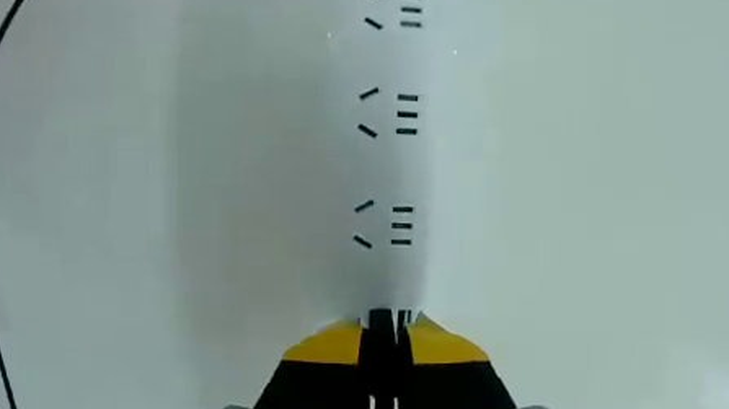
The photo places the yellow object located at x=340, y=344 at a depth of 0.09 m.
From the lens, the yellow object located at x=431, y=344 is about 0.08 m away.
